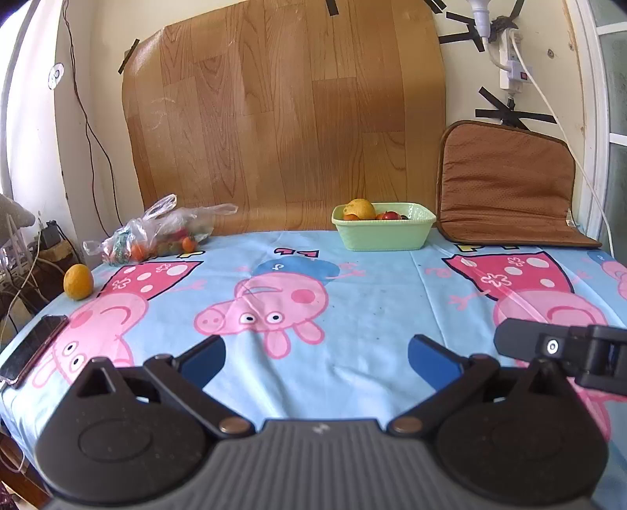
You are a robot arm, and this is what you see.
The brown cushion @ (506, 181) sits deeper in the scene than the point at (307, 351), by 10.0 inches.
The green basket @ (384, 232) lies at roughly 17.4 inches from the camera.
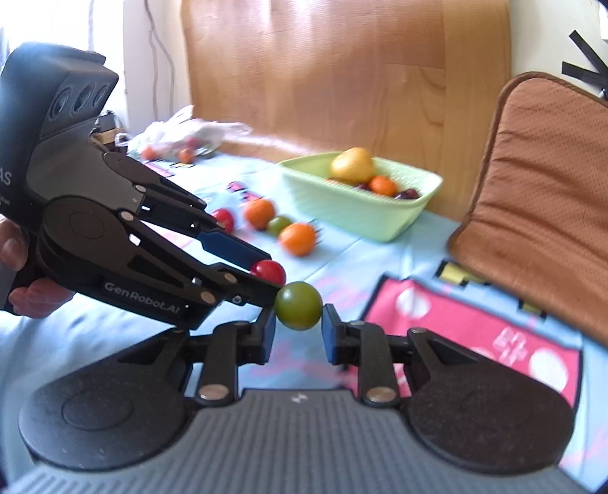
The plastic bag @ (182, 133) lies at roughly 20.6 inches from the camera.
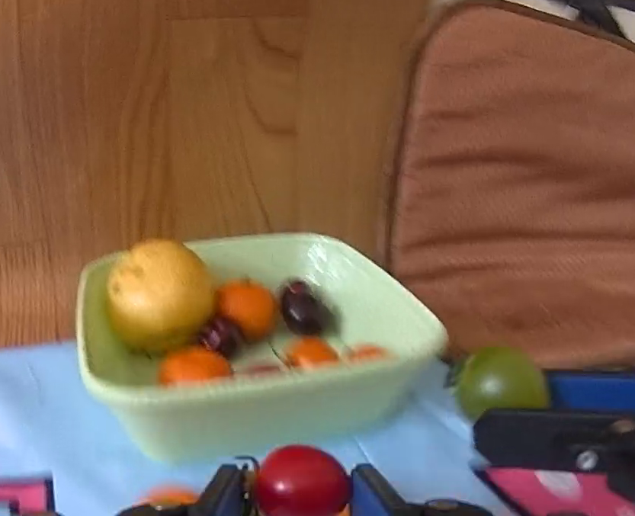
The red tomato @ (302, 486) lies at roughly 5.3 inches from the camera.
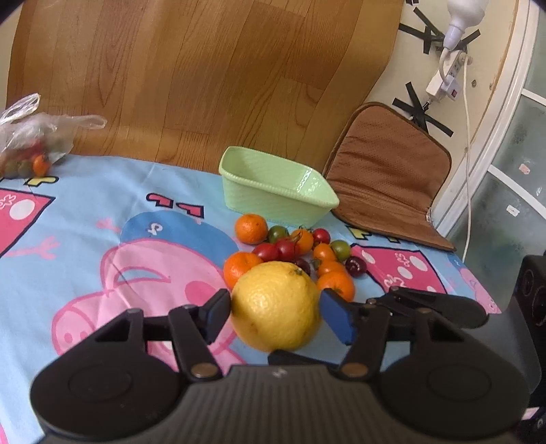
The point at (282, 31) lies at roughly 12.4 inches from the camera.
